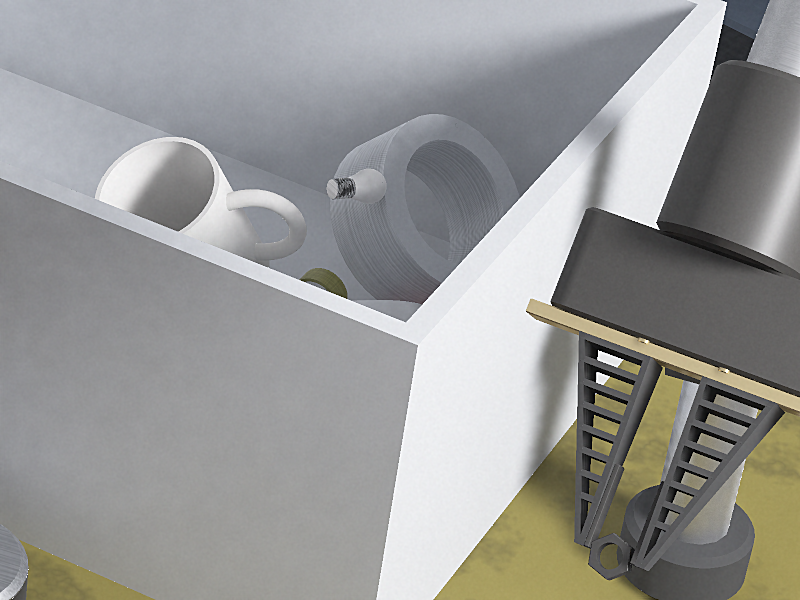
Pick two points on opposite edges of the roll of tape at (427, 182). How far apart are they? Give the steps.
Real size ≈ 11.4 cm
Endpoints: (349, 268), (475, 130)
Apparent size = √((475 − 349)² + (268 − 130)²) = 187 px
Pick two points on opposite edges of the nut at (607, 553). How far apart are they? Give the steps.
Real size ≈ 1.9 cm
Endpoints: (592, 541), (630, 572)
Apparent size = √((630 − 592)² + (572 − 541)²) = 49 px
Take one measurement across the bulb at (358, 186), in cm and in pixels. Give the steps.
Real size ≈ 3.4 cm
Endpoints: (327, 186), (386, 186)
Apparent size = 386 − 327 = 59 px
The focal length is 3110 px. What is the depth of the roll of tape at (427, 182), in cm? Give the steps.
Distance = focal length × real size / apparent size = 3110 × 11.4 / 187 = 189.6 cm
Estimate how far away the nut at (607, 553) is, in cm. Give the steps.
Distance = focal length × real size / apparent size = 3110 × 1.9 / 49 = 120.6 cm
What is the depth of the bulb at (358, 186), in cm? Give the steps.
Distance = focal length × real size / apparent size = 3110 × 3.4 / 59 = 179.2 cm
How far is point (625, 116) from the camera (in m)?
1.651
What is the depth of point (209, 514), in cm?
157.4
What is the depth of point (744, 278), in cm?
122.0
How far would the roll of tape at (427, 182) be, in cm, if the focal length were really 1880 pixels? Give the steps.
Distance = focal length × real size / apparent size = 1880 × 11.4 / 187 = 114.6 cm
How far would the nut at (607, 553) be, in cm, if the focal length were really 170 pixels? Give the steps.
Distance = focal length × real size / apparent size = 170 × 1.9 / 49 = 6.6 cm
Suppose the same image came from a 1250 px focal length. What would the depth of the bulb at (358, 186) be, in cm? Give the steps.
Distance = focal length × real size / apparent size = 1250 × 3.4 / 59 = 72.0 cm
